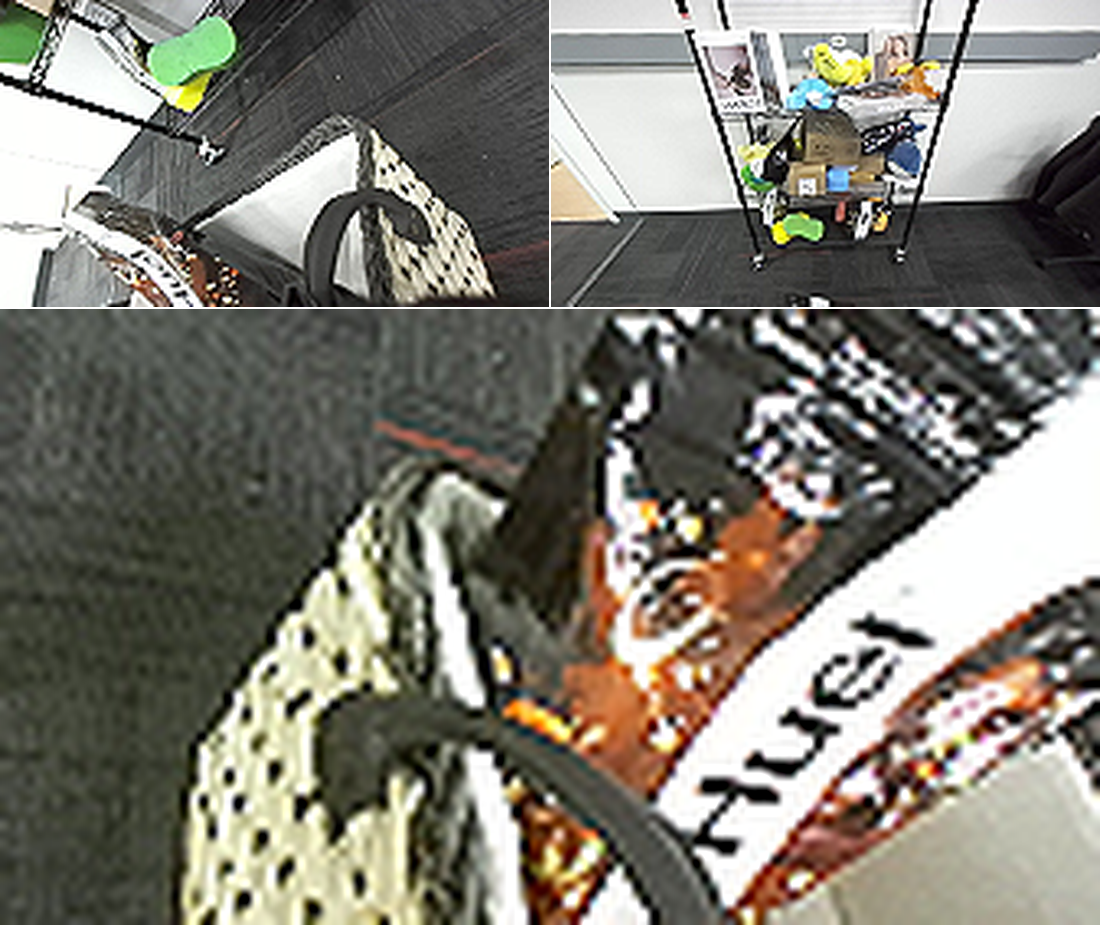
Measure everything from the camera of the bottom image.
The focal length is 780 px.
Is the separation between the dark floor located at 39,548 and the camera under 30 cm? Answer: no
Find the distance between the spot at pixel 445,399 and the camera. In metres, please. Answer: 0.734 m
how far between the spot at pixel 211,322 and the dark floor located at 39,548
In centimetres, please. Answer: 22.2 cm
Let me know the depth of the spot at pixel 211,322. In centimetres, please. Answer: 60.1 cm
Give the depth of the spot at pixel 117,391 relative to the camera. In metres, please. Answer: 0.546 m
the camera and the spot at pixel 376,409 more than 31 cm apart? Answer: yes
